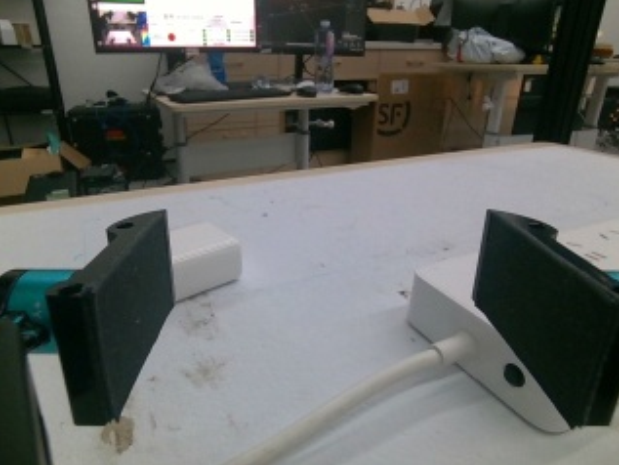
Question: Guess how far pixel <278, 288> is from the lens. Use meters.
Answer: approx. 0.257 metres

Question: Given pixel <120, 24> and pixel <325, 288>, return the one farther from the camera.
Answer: pixel <120, 24>

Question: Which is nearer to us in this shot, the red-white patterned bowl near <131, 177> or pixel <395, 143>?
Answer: I can't answer that: there isn't a red-white patterned bowl in the photo.

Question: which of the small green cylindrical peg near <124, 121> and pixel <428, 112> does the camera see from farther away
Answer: I can't tell, because I don't see any small green cylindrical peg.

